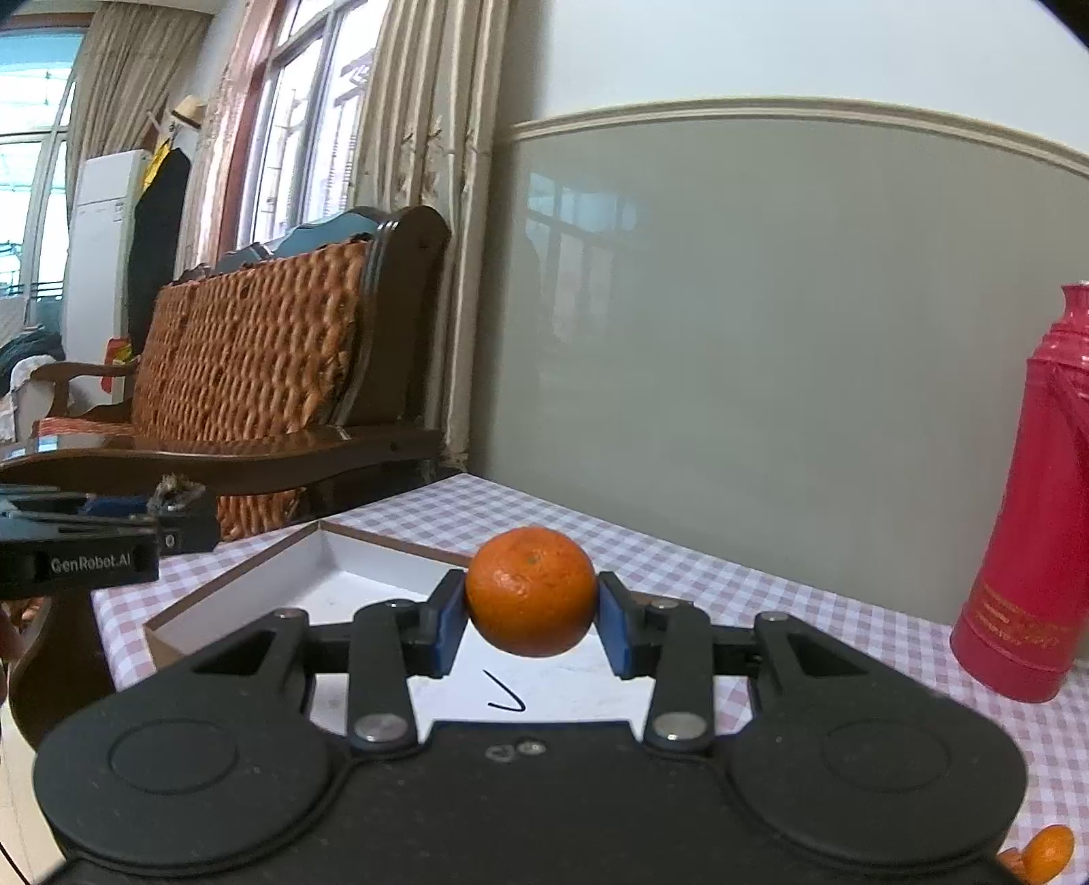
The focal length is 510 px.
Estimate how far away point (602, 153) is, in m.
0.610
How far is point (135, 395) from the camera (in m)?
1.481
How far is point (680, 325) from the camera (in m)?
0.589
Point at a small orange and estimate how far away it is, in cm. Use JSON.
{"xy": [531, 582], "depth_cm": 12.1}
